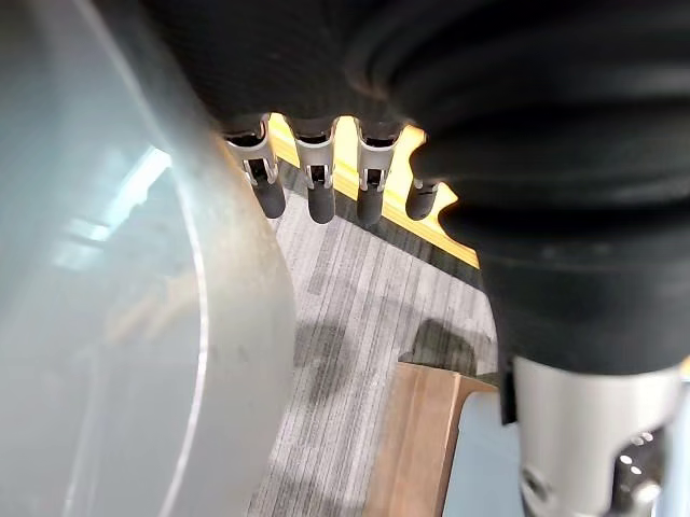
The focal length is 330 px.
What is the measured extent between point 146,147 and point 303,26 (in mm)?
42

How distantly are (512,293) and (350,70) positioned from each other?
2.19 inches

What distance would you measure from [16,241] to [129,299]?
4.6cm

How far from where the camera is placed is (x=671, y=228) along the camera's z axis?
4.6 centimetres

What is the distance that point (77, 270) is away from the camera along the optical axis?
0.320 ft

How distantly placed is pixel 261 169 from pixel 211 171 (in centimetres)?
7.0

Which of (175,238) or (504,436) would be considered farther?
(504,436)

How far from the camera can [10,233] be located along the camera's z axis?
0.100 metres

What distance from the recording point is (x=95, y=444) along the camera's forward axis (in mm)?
104

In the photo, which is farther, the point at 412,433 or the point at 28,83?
the point at 412,433

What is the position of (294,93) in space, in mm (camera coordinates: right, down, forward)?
(-14, -43, 79)

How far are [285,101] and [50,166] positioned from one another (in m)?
0.066

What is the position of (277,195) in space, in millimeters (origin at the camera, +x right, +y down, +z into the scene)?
(-37, -36, 156)

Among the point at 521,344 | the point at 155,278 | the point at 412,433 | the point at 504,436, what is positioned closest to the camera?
the point at 521,344

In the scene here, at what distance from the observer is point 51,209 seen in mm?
93

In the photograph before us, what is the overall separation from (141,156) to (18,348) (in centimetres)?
9.1

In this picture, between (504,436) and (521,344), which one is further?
(504,436)

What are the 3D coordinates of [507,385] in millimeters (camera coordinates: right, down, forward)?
(33, 24, 70)

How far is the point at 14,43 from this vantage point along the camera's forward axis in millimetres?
70

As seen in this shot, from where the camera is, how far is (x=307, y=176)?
152mm

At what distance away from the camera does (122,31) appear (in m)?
0.063

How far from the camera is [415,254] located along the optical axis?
760mm

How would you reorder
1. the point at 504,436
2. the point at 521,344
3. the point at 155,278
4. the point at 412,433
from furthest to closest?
the point at 412,433 → the point at 504,436 → the point at 155,278 → the point at 521,344
